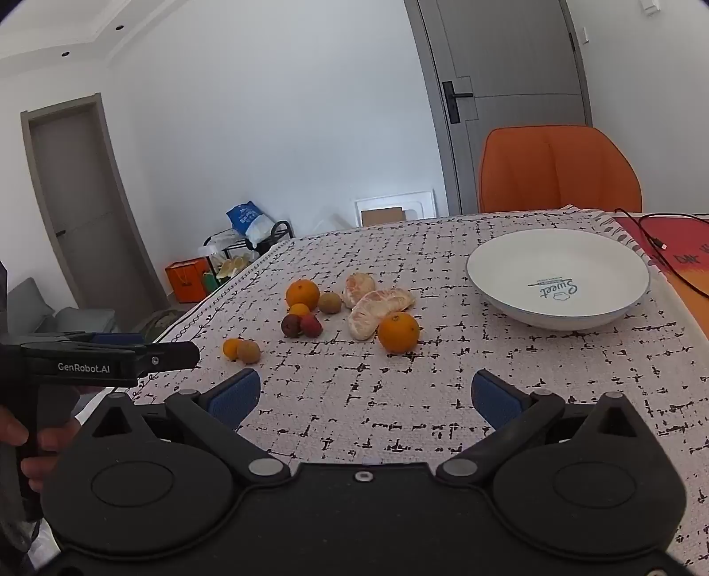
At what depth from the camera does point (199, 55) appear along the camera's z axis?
5.310 ft

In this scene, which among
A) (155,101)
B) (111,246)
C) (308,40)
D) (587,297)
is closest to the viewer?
(587,297)

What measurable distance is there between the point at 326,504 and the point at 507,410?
7.1 cm

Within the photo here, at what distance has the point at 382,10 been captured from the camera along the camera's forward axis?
51.11 inches

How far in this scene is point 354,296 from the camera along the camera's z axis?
388 mm

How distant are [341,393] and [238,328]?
201 mm

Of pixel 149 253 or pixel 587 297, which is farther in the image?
pixel 149 253

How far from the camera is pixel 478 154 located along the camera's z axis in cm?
158.4

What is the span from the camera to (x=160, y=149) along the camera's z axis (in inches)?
80.59

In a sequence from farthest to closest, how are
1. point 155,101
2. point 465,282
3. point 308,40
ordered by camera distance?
point 155,101 > point 308,40 > point 465,282

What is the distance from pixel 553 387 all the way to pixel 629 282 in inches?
6.34

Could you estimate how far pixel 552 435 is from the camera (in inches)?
2.90

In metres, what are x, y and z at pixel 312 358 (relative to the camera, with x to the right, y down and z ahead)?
(-0.051, 0.065, 0.324)

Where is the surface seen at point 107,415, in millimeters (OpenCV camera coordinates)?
(-69, 33, 65)

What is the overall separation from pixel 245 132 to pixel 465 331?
6.811ft

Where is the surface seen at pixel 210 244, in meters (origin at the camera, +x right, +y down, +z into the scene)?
(-1.051, -0.329, 2.088)

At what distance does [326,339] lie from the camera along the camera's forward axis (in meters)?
0.35

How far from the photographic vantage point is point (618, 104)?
0.94m

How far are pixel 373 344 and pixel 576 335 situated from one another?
198mm

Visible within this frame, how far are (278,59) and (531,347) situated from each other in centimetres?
205.7

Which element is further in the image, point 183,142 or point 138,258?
point 138,258

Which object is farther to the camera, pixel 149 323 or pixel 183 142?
pixel 149 323

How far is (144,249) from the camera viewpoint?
2.37 metres
